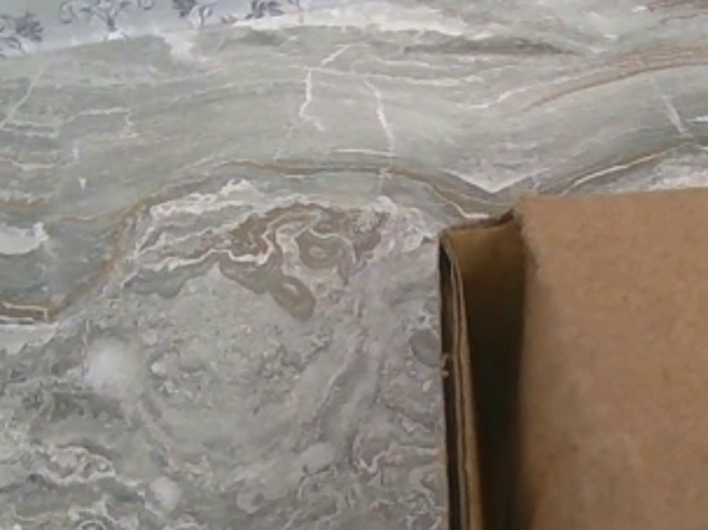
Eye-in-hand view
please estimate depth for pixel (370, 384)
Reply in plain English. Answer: Pixel (370, 384) appears at a camera distance of 10.4 inches.
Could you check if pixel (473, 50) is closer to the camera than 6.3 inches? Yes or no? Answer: No
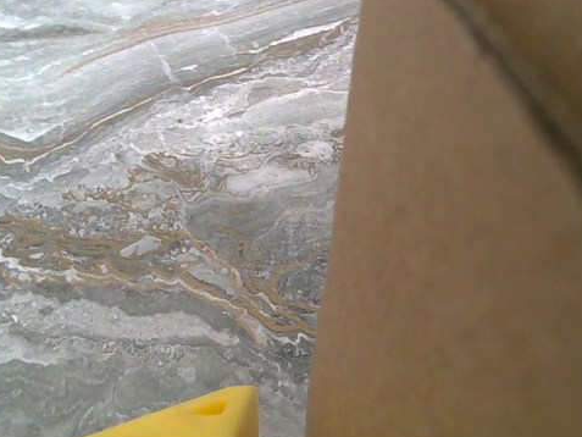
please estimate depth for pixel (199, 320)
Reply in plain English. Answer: Pixel (199, 320) appears at a camera distance of 7.2 inches.
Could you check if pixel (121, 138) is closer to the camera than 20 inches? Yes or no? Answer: Yes
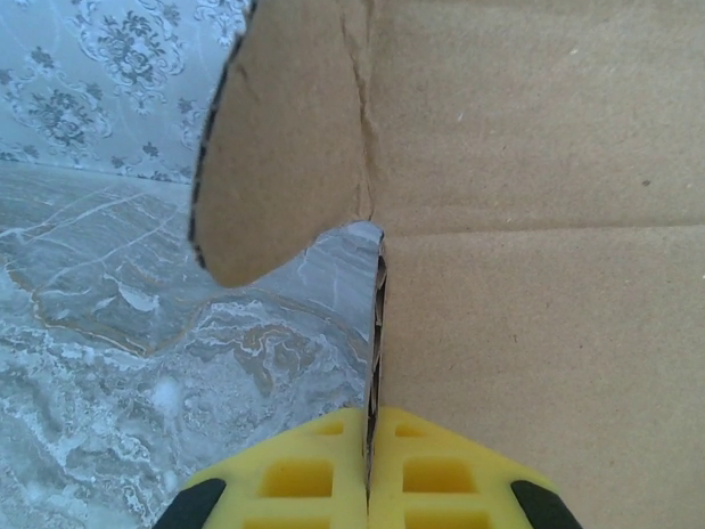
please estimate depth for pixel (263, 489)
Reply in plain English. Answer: Pixel (263, 489) appears at a camera distance of 2.6 inches.
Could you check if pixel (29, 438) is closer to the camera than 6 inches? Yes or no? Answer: No
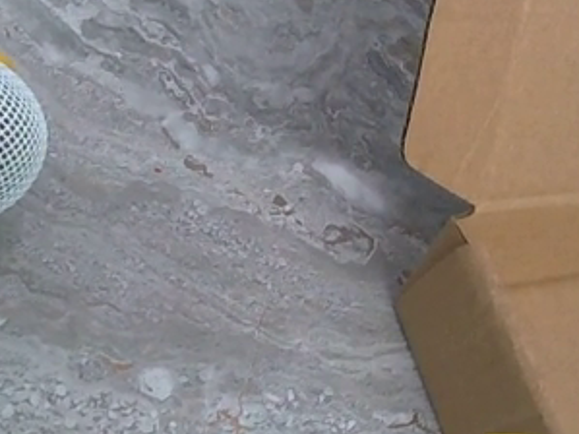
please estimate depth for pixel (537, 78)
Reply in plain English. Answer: Pixel (537, 78) appears at a camera distance of 9.4 inches.
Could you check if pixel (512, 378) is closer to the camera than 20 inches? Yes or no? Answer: Yes
